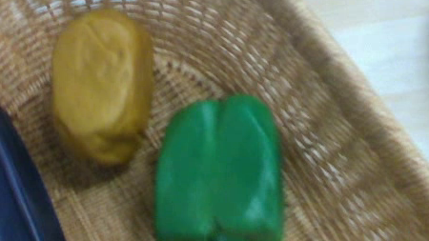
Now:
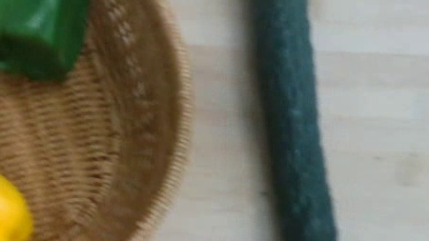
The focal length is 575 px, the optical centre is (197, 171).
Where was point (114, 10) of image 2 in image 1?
[312, 151]
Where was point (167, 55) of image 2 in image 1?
out of view
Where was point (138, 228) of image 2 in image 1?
out of view
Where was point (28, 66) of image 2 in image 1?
out of view
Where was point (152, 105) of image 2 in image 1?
out of view
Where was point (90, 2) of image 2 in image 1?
[279, 147]
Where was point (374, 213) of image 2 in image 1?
out of view
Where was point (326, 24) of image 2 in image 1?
out of view
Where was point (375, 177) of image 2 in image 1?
out of view
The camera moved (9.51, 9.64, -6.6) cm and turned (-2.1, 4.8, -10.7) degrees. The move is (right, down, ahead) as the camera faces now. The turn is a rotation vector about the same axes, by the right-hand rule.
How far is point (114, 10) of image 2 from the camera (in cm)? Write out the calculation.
Match in image 1: (312, 151)
Lens distortion: small
Without the rotation = (312, 151) rotated by (2.1, -4.8, 10.7) degrees = (267, 147)
Parallax in x = 267 - 114 = 153 px
Pixels from centre = 267 - 197 = 70 px
Depth = (focal length * move right - pixels from centre * move ahead) / parallax = (575 * 9.51 - 70 * (-6.6)) / 153 = (5468.25 - (-462)) / 153 = 5930.25 / 153 = 38.8 cm
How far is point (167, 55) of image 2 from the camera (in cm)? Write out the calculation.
Match in image 1: out of view, so can't triangulate
Estimated depth ≈ 33.6 cm
